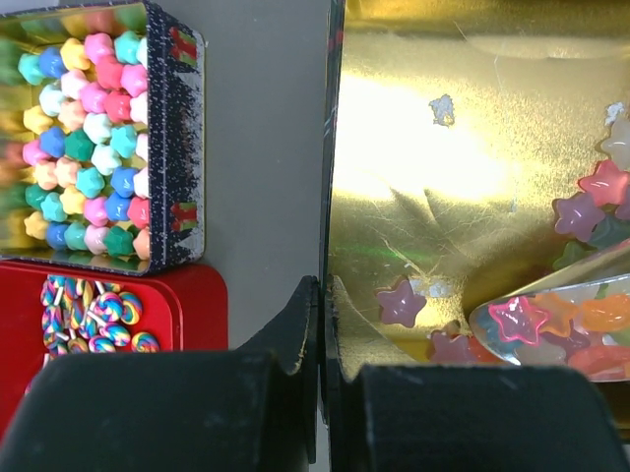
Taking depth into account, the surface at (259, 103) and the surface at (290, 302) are 19 cm apart.
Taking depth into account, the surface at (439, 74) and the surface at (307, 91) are 9 cm apart.
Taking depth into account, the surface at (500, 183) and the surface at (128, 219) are 26 cm apart.
